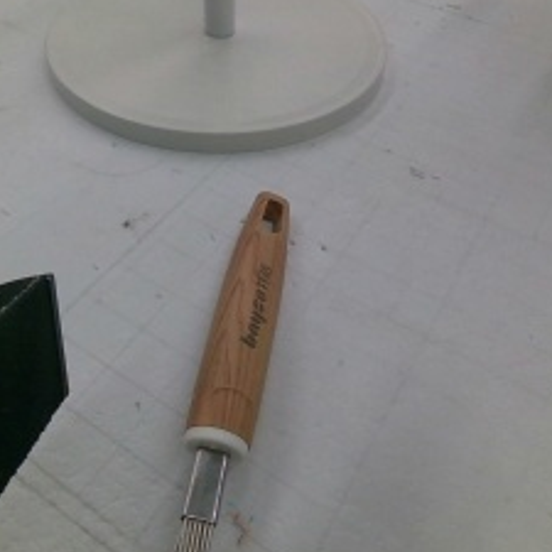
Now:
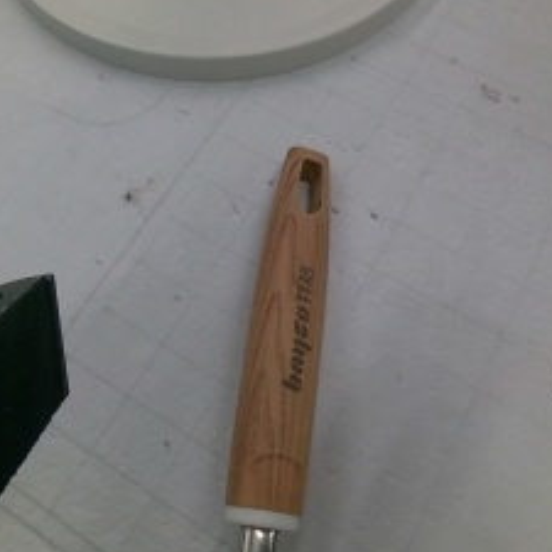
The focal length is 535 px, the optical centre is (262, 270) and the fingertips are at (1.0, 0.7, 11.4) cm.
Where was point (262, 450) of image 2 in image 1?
[220, 385]
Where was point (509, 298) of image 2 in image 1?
[431, 309]
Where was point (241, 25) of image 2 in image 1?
[227, 114]
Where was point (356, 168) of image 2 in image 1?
[311, 215]
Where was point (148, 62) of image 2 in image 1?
[152, 133]
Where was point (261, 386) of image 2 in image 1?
[223, 340]
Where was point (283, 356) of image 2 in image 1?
[242, 321]
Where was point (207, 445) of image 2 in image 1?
[172, 407]
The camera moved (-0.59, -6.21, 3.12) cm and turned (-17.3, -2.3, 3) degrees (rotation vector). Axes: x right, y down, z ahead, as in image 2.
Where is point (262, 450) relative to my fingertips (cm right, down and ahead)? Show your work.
Same point in image 1: (220, 385)
Lens distortion: small
With the camera's turn undone = (220, 385) rotated by (17.3, 2.3, -3) degrees = (244, 223)
Parallax in y = 223 - 450 = -227 px
Pixels from centre = 223 - 270 = -47 px
Depth = (focal length * move down - pixels from centre * move ahead) / parallax = (535 * (-6.21) - (-47) * 3.12) / (-227) = (-3322.35 - (-146.64)) / (-227) = -3175.71 / (-227) = 14.0 cm
Right of the camera = (x - centre x) * depth / focal length = (262 - 262) * 14.0 / 535 = 0.0 cm
Down from the camera = (y - centre y) * depth / focal length = (450 - 270) * 14.0 / 535 = 4.7 cm
From the fingertips = (right, down, depth) - fingertips = (0.0, 4.7, 14.0) - (1.0, 0.7, 11.4) = (-1.0, 4.0, 2.6) cm
If I closed now, would that point be between the fingertips? no
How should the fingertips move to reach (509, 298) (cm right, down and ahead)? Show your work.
Same point in image 1: (431, 309)
Lens distortion: small
With the camera's turn undone = (431, 309) rotated by (17.3, 2.3, -3) degrees = (458, 135)
Parallax in y = 135 - 298 = -163 px
Pixels from centre = 135 - 270 = -135 px
Depth = (focal length * move down - pixels from centre * move ahead) / parallax = (535 * (-6.21) - (-135) * 3.12) / (-163) = (-3322.35 - (-421.2)) / (-163) = -2901.15 / (-163) = 17.8 cm
Right of the camera = (x - centre x) * depth / focal length = (509 - 262) * 17.8 / 535 = 8.2 cm
Down from the camera = (y - centre y) * depth / focal length = (298 - 270) * 17.8 / 535 = 0.9 cm
From the fingertips = (right, down, depth) - fingertips = (8.2, 0.9, 17.8) - (1.0, 0.7, 11.4) = (7.2, 0.2, 6.4) cm
If I closed now, would that point be between the fingertips? no
